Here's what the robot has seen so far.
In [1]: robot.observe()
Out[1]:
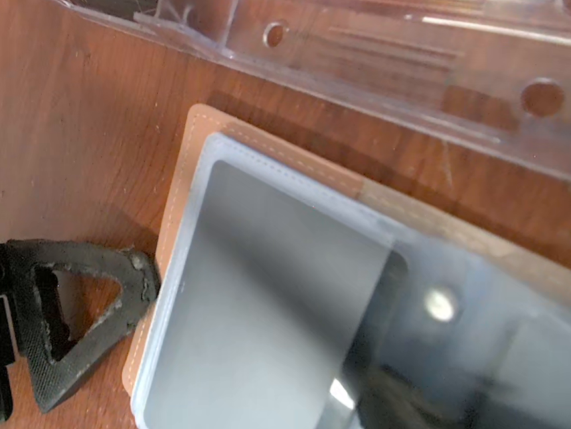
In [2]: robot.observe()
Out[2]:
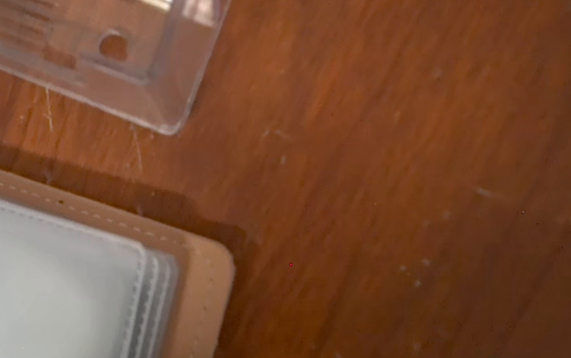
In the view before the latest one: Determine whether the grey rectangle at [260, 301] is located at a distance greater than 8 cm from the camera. yep
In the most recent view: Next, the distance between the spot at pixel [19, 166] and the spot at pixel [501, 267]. 9.5 cm
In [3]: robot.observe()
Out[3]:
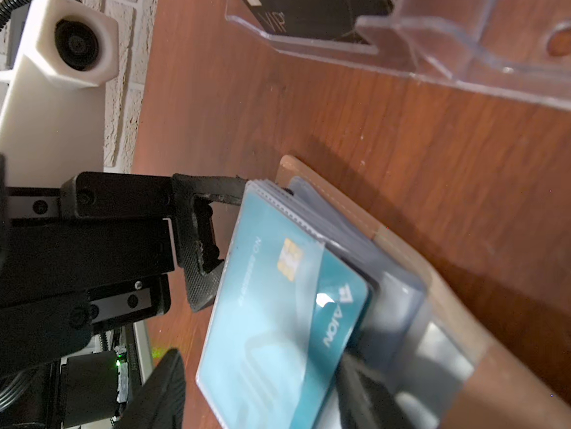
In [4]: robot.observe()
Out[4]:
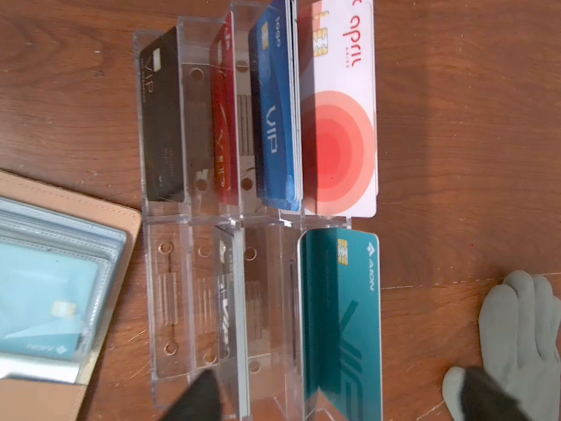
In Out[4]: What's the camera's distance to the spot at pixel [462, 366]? 28.5 cm
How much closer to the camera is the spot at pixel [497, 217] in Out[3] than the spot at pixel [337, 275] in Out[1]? 3.5 cm
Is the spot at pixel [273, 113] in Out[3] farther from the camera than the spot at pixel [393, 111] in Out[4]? nope
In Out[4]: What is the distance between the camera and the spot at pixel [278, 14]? 14.9 cm
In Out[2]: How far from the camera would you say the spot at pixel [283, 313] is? 9.8 cm
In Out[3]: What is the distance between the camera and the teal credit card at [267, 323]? 11.5 cm
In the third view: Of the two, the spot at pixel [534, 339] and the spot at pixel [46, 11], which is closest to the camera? the spot at pixel [534, 339]
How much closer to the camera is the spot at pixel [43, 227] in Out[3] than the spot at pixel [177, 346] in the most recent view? 11.6 cm
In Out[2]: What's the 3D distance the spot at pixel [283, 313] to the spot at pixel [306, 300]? 0.5 cm
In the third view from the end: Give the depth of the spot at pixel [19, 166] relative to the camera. 9.4 cm
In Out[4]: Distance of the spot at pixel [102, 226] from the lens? 22.6 cm
